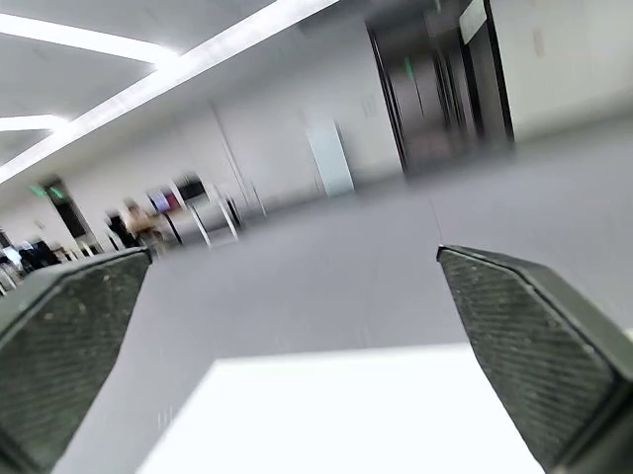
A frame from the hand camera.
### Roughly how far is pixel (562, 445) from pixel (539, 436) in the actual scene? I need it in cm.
0.7 cm

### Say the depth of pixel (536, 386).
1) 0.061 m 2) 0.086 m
1

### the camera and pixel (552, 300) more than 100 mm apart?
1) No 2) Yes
1

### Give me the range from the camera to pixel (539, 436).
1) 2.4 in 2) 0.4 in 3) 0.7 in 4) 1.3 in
1

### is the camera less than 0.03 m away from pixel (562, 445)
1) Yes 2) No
2

